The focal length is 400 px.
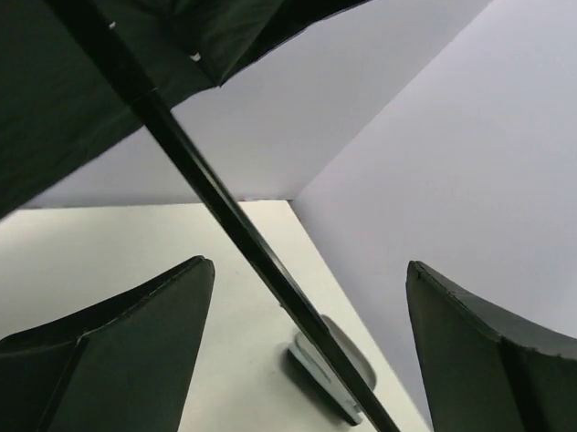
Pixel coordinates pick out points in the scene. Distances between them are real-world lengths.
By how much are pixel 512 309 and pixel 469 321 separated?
810mm

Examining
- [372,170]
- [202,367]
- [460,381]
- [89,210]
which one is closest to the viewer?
[460,381]

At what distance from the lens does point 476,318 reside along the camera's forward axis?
0.275ft

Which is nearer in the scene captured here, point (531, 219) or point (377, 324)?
point (531, 219)

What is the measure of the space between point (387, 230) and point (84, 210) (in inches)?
24.58

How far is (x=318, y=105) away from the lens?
0.773 m

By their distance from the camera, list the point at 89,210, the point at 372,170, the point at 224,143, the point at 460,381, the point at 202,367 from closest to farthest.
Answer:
the point at 460,381, the point at 202,367, the point at 89,210, the point at 224,143, the point at 372,170

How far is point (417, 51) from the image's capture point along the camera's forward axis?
31.24 inches

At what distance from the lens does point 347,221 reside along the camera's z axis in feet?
3.266

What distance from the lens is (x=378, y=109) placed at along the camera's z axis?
916 millimetres

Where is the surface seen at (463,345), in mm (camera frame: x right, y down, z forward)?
(39, 29, 84)

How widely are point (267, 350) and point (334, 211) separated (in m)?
0.436

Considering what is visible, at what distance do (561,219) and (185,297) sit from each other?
798 mm

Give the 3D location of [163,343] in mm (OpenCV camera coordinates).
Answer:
(-33, 34, 106)

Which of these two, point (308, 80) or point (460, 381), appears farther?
point (308, 80)

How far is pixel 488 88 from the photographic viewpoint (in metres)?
0.778

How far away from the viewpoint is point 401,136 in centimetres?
89.8

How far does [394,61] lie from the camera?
2.569 feet

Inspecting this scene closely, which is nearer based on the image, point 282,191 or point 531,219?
point 531,219

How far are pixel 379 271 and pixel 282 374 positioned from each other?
37.5cm

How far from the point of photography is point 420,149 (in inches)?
34.31

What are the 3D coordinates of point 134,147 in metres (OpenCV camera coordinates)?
(-0.229, -0.103, 0.612)

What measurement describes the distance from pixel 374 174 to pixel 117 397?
35.59 inches
